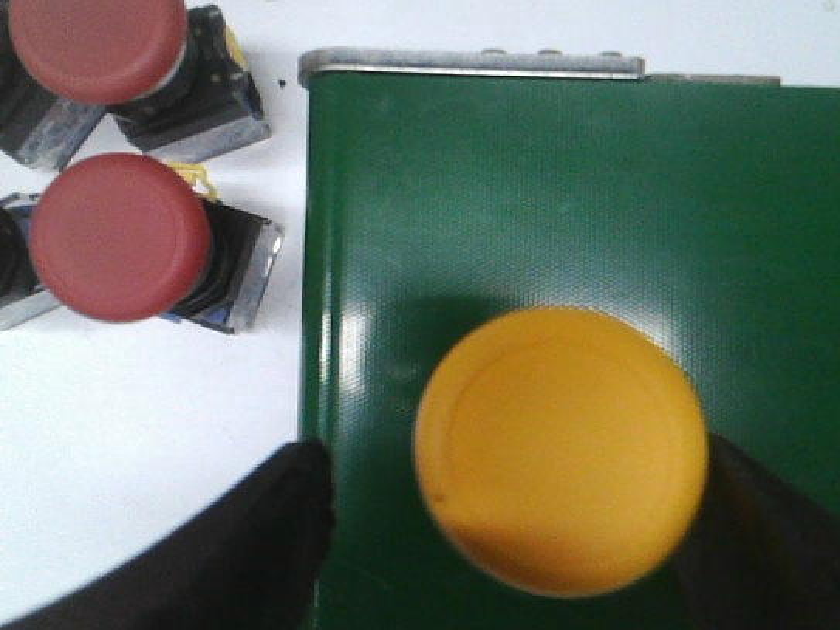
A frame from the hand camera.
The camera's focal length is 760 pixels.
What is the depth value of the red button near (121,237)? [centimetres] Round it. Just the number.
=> 17
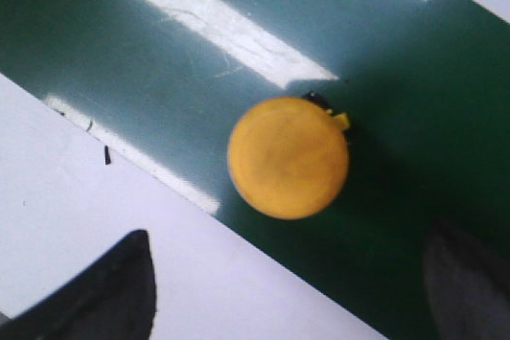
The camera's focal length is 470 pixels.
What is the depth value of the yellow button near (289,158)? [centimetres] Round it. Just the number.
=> 15
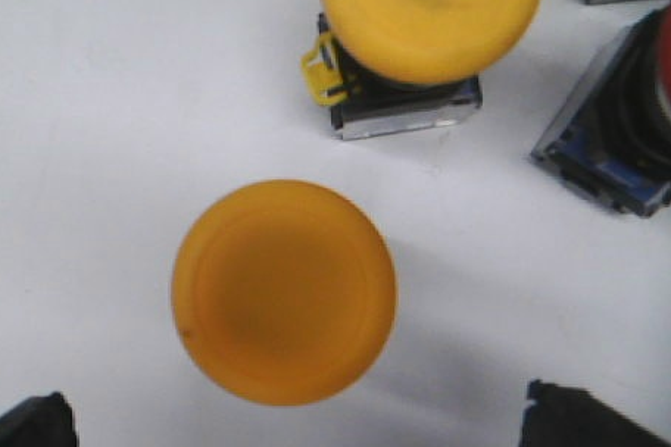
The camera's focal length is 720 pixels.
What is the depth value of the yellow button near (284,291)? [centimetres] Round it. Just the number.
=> 12
